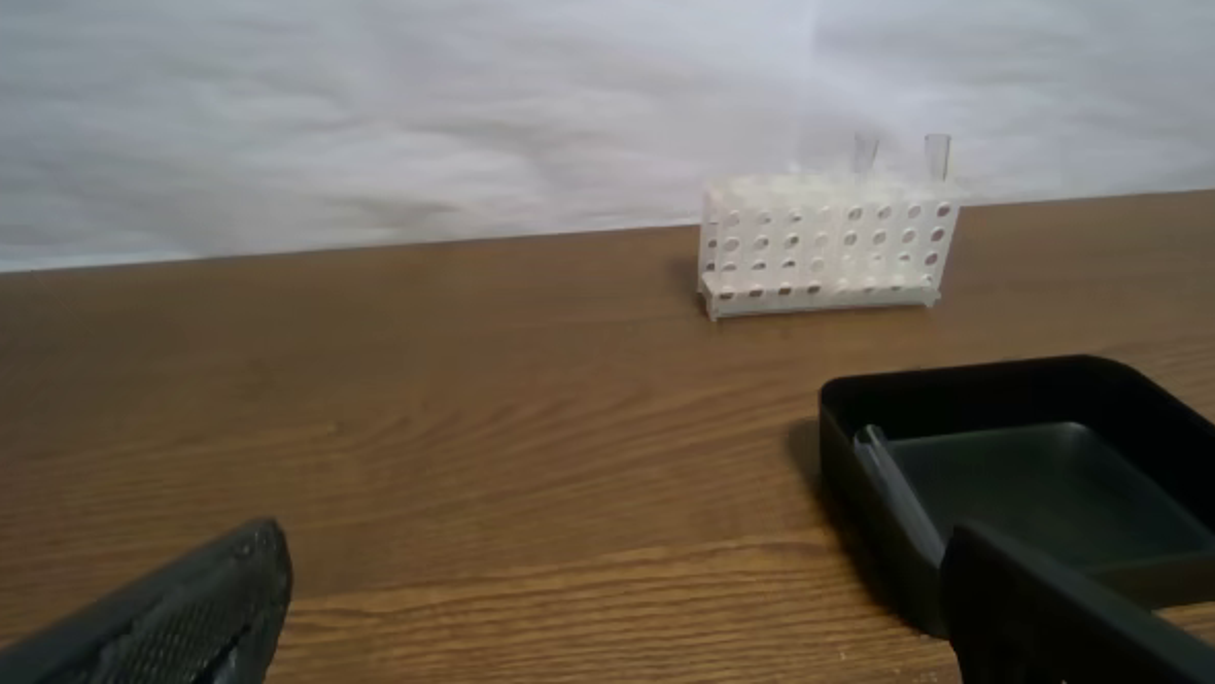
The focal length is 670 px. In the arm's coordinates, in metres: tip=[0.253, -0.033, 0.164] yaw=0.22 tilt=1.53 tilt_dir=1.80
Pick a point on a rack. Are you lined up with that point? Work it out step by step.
Rack: at (824, 250)
Going straight down, the gripper lands: below the picture
Offset right in the picture ≈ 0.141 m
Offset up in the picture ≈ 0.382 m
Picture right, in the arm's axes = (cos(yaw), sin(yaw)) = (cos(0.22), sin(0.22)) = (0.976, 0.218)
Picture up, in the arm's axes = (-sin(yaw), cos(yaw)) = (-0.218, 0.976)
Move = offset right × picture right + offset up × picture up = 0.141 × (0.976, 0.218) + 0.382 × (-0.218, 0.976) = (0.054, 0.404) m
New position = tip + move = (0.253, -0.033) + (0.054, 0.404) = (0.307, 0.371) m
Distance to move = √(0.054² + 0.404²) = 0.408 m
Lined up (within 0.02 m)? 0.408 ≥ 0.02, so no
